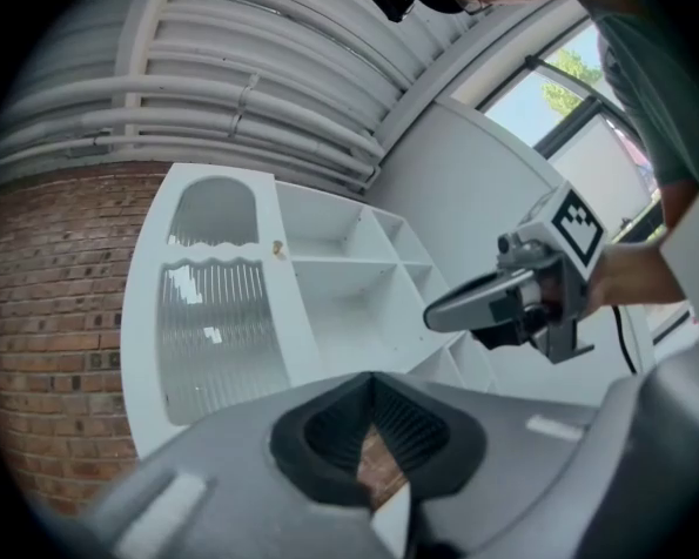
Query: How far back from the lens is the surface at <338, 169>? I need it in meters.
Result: Somewhere near 1.229 meters.
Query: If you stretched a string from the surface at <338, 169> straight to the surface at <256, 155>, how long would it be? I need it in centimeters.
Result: roughly 58.7 centimeters
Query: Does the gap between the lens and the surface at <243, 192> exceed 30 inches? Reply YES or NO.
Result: NO.
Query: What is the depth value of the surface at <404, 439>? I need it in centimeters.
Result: Roughly 7.2 centimeters from the viewpoint.
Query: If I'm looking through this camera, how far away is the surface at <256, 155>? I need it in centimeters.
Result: About 93.2 centimeters.
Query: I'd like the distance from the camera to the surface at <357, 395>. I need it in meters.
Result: It's 0.090 meters away.
